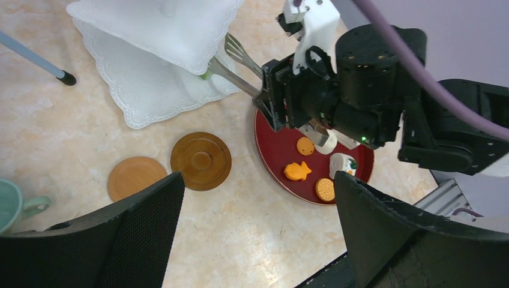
Question: left or right: which way must the orange fish be moved to line up with the gripper?
Answer: left

Question: If the orange fish were picked up and set down at the teal cup, which way would it have moved across the image: left or right?
Answer: left

Question: Is the orange fish at a larger or smaller distance from the camera than the teal cup? Say farther or closer.
Answer: farther

